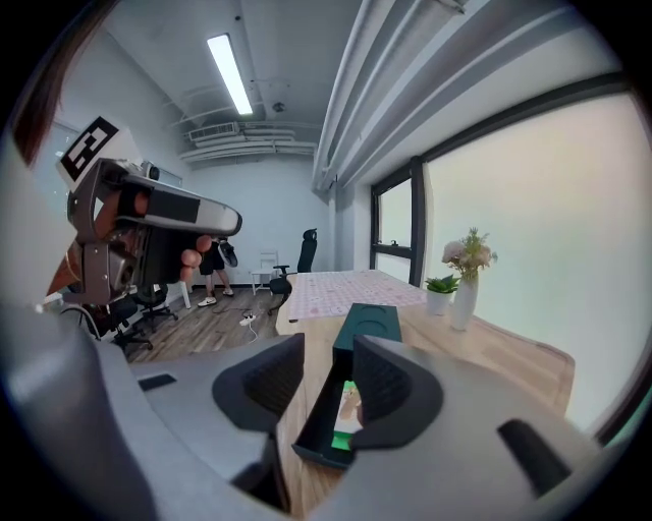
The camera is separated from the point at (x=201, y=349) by 111.8 cm.
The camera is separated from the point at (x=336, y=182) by 256.8 cm.
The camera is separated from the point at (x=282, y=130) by 217.7 cm.
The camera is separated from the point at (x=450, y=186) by 91.5 cm.
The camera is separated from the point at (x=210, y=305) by 206.6 cm.
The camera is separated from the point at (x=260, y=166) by 268.1 cm.
